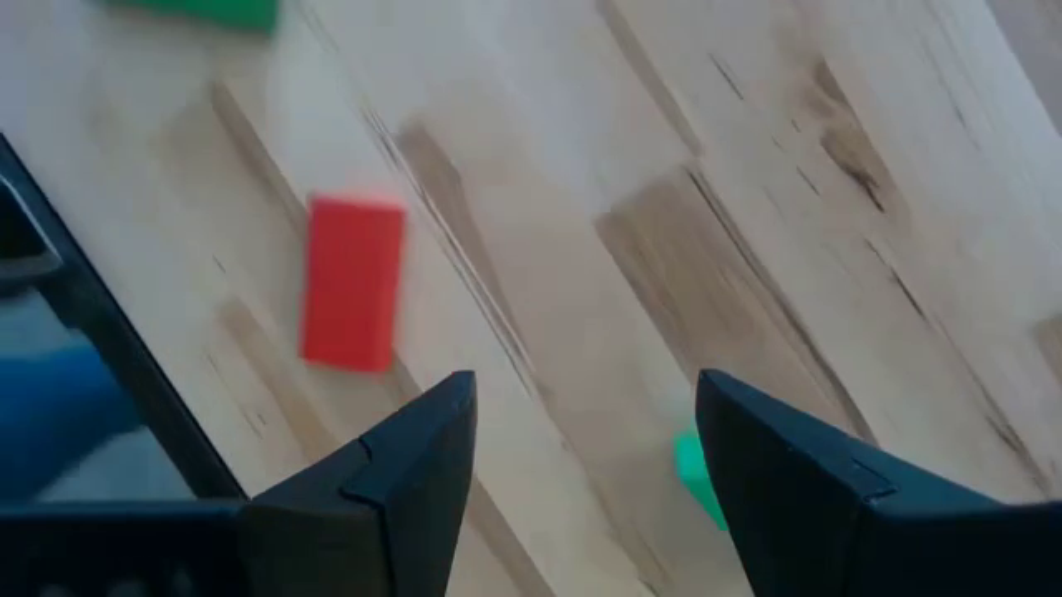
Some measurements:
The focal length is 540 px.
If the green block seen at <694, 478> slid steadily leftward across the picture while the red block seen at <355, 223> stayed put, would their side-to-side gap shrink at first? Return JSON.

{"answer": "yes"}

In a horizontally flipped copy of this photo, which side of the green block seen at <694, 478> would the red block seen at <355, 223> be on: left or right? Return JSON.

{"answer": "right"}

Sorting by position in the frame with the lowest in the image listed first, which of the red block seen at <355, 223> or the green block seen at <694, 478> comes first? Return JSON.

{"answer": "the green block"}

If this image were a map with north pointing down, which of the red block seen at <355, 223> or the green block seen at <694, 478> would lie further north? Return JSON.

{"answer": "the green block"}

